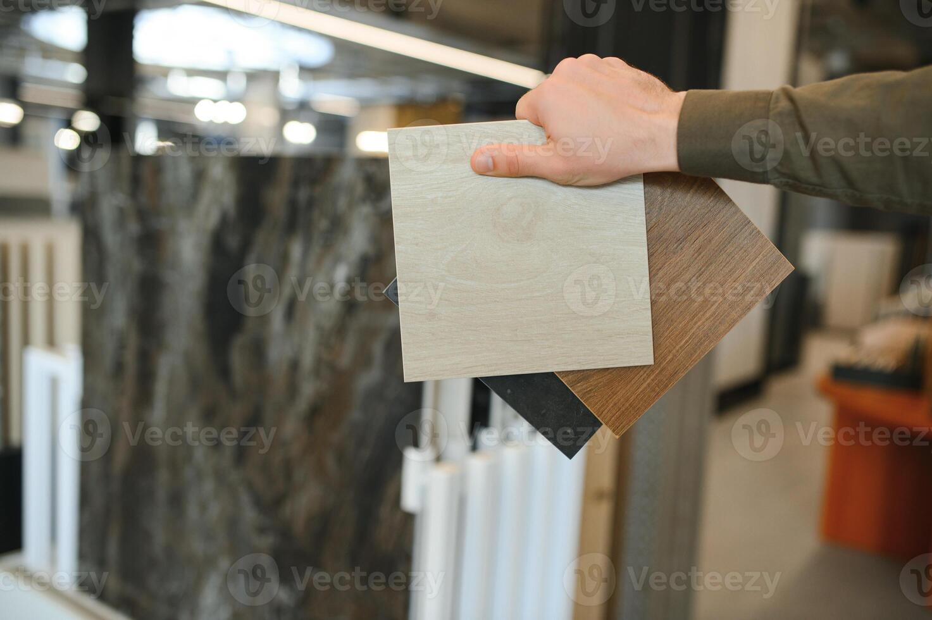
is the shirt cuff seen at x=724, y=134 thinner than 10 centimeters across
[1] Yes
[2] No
1
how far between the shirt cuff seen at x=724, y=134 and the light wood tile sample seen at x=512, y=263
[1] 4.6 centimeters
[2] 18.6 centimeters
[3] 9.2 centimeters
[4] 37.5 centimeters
2
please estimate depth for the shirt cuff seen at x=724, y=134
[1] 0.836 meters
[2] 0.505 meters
1
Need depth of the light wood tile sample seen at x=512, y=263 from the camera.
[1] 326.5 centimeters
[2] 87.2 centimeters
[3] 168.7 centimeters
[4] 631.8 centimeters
2
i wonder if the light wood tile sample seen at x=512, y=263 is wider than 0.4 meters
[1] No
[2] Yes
1
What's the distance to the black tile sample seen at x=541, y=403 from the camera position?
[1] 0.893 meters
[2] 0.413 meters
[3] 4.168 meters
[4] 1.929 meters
1
